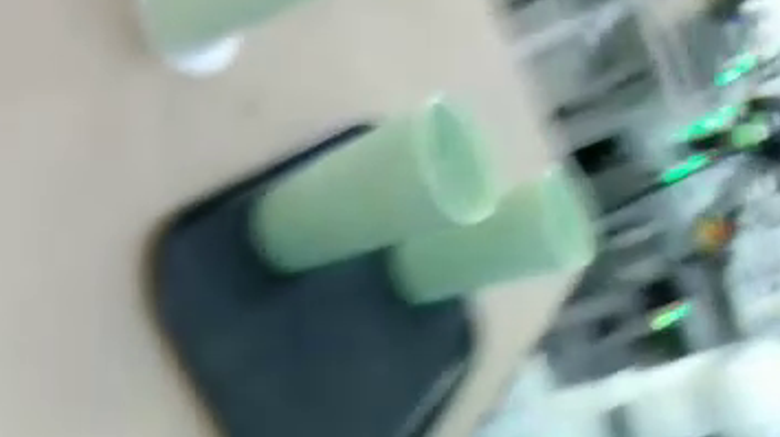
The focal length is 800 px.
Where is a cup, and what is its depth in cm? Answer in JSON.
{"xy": [416, 174], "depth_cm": 49.2}
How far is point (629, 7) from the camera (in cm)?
225.5
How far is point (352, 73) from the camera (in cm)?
72.8
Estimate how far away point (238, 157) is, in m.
0.57
